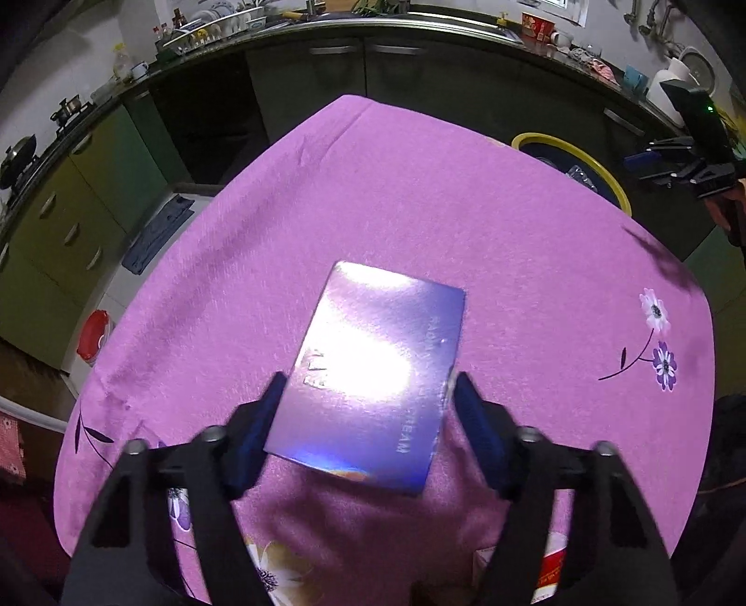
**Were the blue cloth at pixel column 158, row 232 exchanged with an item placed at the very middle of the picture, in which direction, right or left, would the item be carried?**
left

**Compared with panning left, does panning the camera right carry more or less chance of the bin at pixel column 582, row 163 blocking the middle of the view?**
more

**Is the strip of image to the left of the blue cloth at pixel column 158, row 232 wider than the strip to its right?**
no

